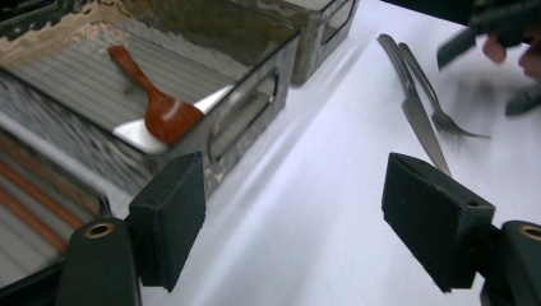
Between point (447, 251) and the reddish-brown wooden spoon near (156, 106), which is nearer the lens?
point (447, 251)
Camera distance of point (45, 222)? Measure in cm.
17.3 centimetres
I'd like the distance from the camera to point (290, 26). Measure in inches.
8.5 inches
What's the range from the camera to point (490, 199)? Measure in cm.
22.4 centimetres
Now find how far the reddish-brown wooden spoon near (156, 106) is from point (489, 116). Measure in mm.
329 millimetres
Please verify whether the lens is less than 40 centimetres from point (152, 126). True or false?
true
